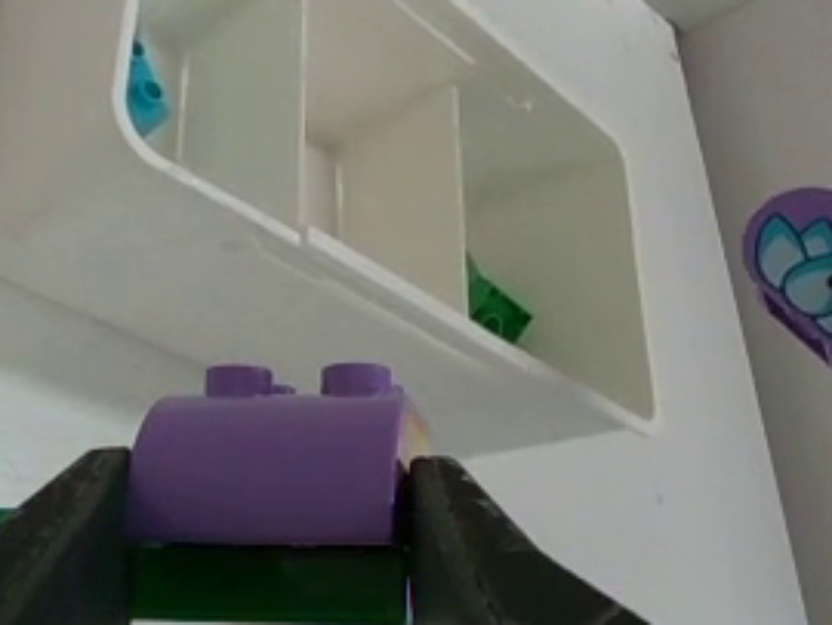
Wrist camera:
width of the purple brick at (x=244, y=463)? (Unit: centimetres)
roughly 3.2 cm

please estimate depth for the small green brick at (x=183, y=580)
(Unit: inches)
Roughly 5.7 in from the viewpoint.

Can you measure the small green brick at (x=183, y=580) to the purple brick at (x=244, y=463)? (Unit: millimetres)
16 mm or so.

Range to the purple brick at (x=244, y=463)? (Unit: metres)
Approximately 0.142 m.

